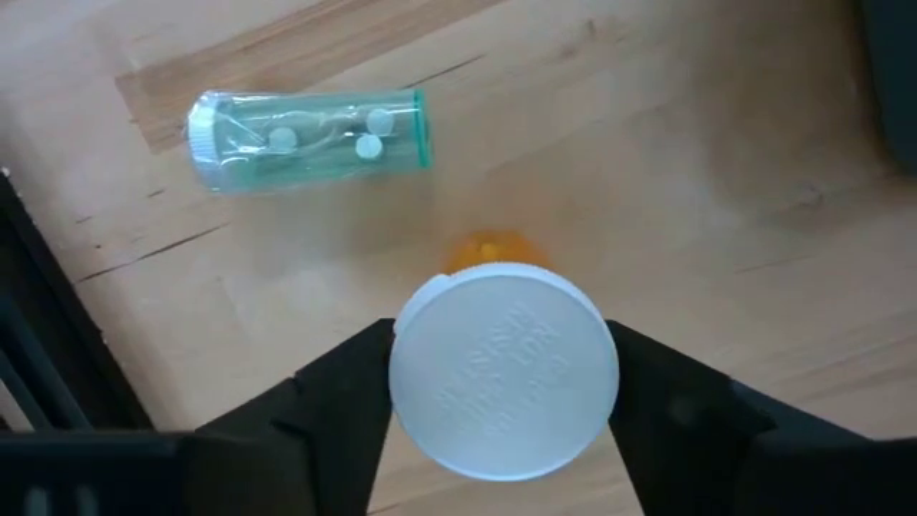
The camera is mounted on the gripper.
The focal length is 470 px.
Range to the white cap? Roughly is fine. Don't use digits.
=> ninety-three millimetres
How wide must the gripper open to fit around the white cap? Roughly is fine. Don't use digits.
=> forty-five millimetres
